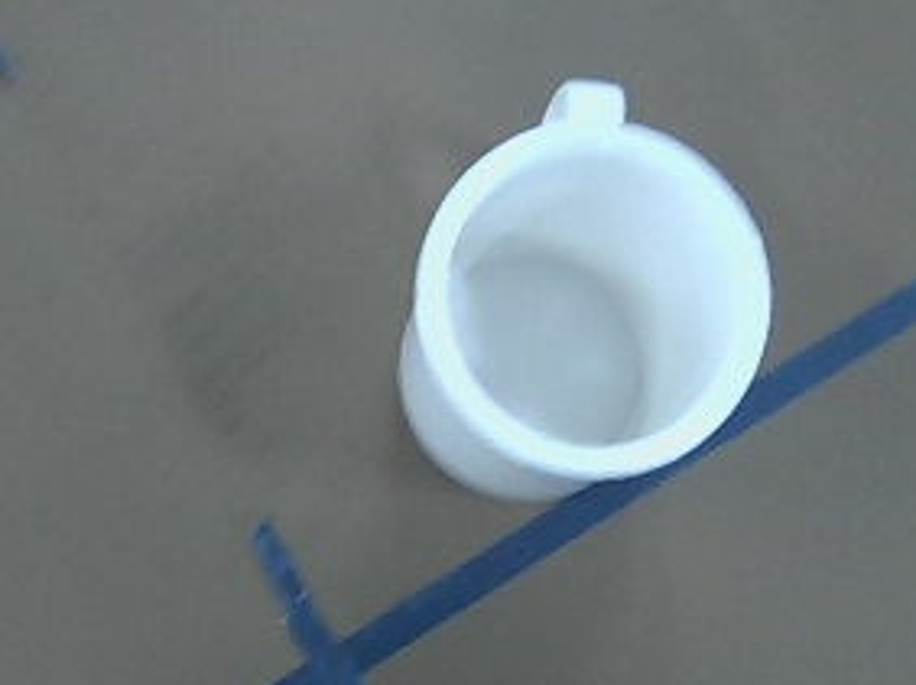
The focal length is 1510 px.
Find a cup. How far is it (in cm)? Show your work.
Pixel: (586, 332)
Edges: (432, 458), (717, 173)
Size in pixels = √((717 - 432)² + (458 - 173)²) = 403 px
Physical size ≈ 9.5 cm
Distance = focal length · physical size / size in pixels = 1510 · 9.5 / 403 = 35.6 cm
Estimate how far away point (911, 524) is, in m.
0.390
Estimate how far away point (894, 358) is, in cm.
39.7
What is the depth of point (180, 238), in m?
0.382
